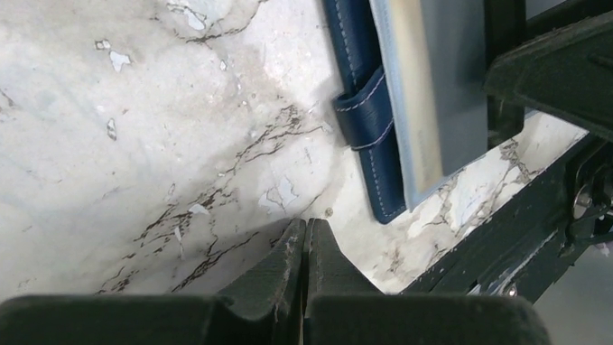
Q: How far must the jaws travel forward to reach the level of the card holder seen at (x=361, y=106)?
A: Still 27 mm.
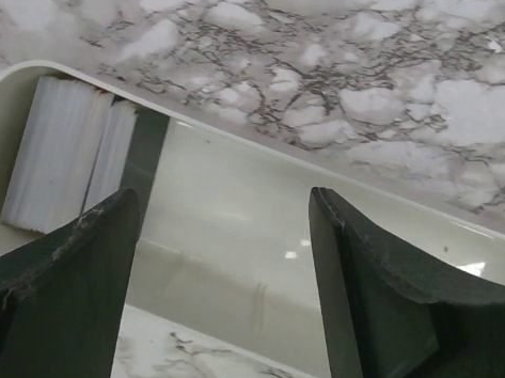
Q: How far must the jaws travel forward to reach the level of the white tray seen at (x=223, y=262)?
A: Still 52 mm.
